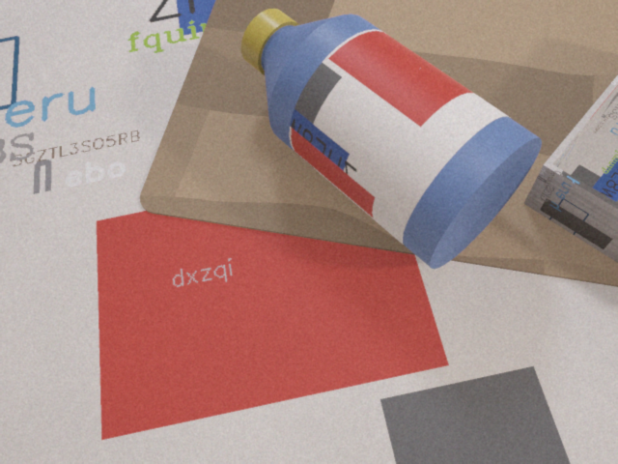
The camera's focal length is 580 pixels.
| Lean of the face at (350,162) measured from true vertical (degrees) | 26° |
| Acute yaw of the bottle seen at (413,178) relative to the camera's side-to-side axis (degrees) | 47° |
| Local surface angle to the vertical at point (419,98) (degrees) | 89° |
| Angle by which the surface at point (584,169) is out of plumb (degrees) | 90° |
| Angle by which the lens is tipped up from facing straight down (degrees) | 27° |
